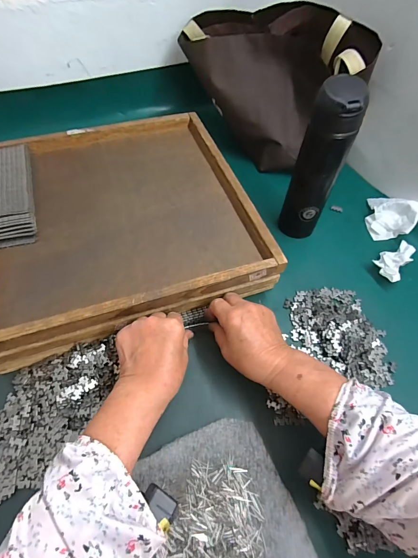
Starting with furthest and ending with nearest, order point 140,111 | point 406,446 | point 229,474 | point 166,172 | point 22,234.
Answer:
point 140,111, point 166,172, point 22,234, point 229,474, point 406,446

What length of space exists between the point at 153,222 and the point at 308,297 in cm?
26.5

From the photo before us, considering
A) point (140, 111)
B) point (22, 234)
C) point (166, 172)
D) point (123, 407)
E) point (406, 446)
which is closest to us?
point (406, 446)

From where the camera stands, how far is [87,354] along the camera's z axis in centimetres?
39.6

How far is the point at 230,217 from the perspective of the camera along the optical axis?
0.493 m

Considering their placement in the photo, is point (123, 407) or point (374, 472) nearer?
point (374, 472)

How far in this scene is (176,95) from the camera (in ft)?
2.445

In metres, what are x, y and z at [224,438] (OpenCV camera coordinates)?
(0.018, 0.186, 0.357)

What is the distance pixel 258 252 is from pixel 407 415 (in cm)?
26.0

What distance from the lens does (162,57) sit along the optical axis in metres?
0.674

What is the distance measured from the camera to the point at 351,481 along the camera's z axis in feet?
0.876

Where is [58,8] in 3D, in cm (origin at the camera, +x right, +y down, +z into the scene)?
(-27.6, -49.4, 57.4)

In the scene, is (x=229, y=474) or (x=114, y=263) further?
(x=114, y=263)

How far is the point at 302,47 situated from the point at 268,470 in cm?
68.9

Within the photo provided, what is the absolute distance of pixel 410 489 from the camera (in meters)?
0.240

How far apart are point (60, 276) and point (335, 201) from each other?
501 mm

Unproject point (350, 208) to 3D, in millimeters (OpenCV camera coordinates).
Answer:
(268, -133, 594)

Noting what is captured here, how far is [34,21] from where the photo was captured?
1.884 feet

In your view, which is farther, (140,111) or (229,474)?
(140,111)

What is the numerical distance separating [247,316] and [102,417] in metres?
0.185

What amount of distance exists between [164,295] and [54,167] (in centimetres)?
33.2

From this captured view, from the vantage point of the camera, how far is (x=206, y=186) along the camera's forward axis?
53.7 centimetres

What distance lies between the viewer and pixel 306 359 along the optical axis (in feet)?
1.136
